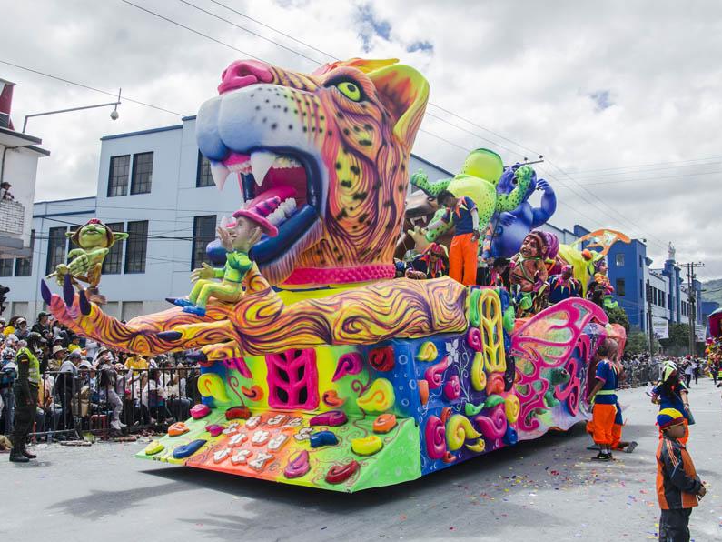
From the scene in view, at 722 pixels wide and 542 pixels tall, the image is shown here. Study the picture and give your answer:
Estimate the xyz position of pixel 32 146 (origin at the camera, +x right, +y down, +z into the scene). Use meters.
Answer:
(-8.50, -3.21, 16.65)

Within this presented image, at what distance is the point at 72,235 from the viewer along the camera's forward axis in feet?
15.1

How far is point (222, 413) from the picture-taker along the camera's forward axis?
6.55 m

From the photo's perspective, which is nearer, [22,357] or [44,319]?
[22,357]

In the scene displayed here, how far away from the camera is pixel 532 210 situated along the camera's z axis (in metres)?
9.33

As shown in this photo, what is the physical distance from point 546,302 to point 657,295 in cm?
4425

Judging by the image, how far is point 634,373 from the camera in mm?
26275

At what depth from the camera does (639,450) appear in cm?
819

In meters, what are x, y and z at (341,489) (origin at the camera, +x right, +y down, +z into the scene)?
(-0.15, 1.66, 4.92)

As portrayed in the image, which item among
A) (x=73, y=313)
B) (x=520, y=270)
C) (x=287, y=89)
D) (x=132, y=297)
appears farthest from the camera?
(x=132, y=297)

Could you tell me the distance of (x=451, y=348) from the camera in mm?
6136

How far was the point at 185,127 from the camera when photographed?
2217 cm

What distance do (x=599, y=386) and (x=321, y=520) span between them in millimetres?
4301

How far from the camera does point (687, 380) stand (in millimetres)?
24907

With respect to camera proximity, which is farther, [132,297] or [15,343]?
[132,297]

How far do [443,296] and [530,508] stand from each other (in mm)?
1911

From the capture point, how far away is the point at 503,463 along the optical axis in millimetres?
7143

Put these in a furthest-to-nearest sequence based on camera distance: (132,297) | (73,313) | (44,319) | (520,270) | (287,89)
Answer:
(132,297) → (44,319) → (520,270) → (287,89) → (73,313)

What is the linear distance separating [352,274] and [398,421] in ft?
4.51

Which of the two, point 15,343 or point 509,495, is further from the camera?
point 15,343

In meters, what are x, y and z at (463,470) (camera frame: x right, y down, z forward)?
(1.05, 2.05, 6.68)

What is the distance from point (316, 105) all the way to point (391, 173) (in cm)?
100

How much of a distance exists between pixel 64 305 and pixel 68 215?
2258 cm
